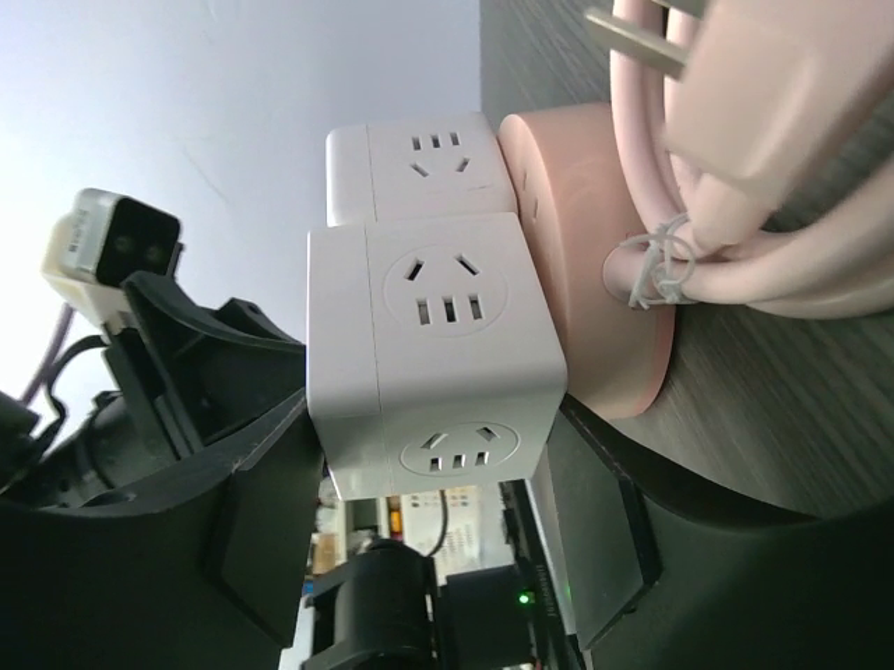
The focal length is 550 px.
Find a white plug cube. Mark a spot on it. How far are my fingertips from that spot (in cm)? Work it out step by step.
Where the fingertips would meet: pixel (438, 400), depth ≈ 14.9 cm
White plug cube: pixel (439, 376), depth ≈ 11.8 cm
Ahead = object depth - fingertip depth = 11.8 - 14.9 = -3.1 cm
Right of the fingertips ≈ 0.1 cm
Down from the fingertips ≈ -0.9 cm
Straight-line distance = √(ahead² + right² + down²) = √((-3.1)² + 0.1² + (-0.9)²) = 3.2 cm
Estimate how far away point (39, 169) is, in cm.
41.5
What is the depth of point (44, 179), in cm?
42.1
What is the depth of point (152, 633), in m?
0.061
